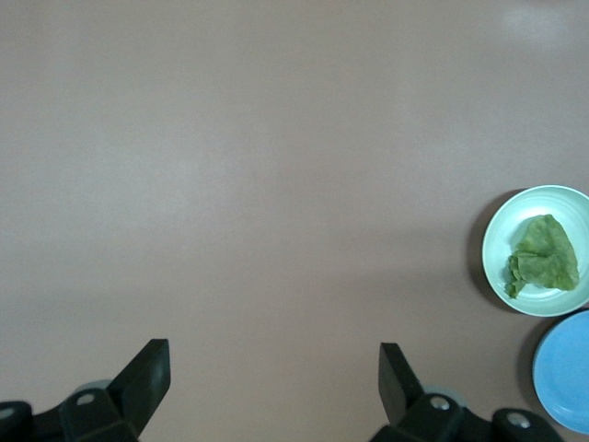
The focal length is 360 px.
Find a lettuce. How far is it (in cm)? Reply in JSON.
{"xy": [545, 259], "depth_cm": 52.8}
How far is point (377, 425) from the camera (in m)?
0.566
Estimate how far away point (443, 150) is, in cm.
53.5
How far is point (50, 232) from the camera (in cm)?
53.6
